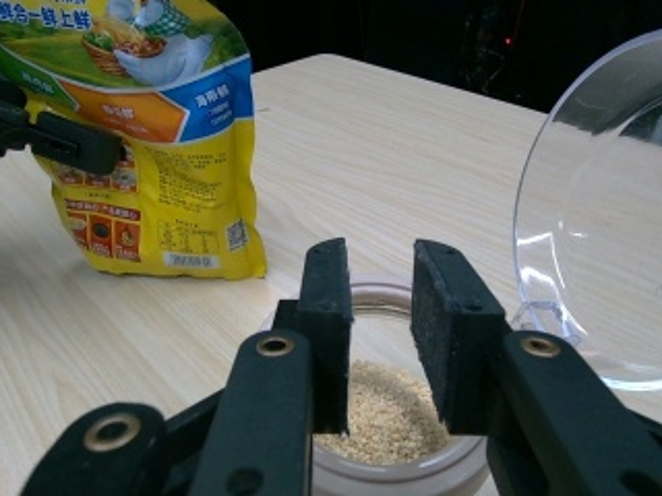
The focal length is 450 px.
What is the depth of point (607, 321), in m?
0.125
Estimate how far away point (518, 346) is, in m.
0.071
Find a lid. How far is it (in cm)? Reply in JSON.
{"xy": [652, 98], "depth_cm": 11.6}
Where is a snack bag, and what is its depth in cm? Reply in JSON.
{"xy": [135, 67], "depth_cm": 21.0}
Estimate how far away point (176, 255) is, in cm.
28.5
